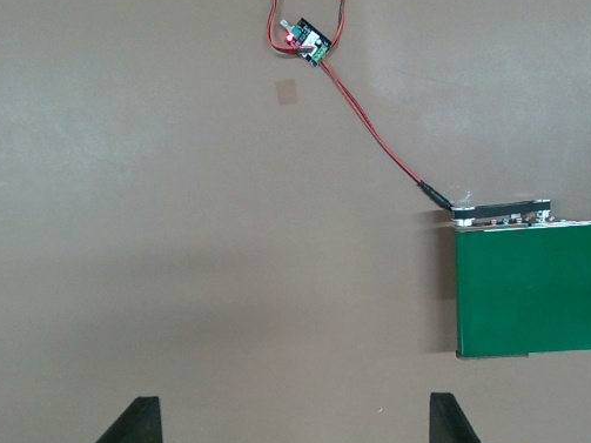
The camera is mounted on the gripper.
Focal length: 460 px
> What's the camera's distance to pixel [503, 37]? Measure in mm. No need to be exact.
533 mm
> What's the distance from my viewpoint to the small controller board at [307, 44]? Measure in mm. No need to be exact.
551 mm
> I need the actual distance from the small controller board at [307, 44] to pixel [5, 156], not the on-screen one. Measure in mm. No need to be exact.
418 mm
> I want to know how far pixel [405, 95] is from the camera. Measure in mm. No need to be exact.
554 mm
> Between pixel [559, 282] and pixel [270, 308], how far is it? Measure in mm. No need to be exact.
354 mm
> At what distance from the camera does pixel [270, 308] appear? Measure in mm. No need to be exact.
607 mm
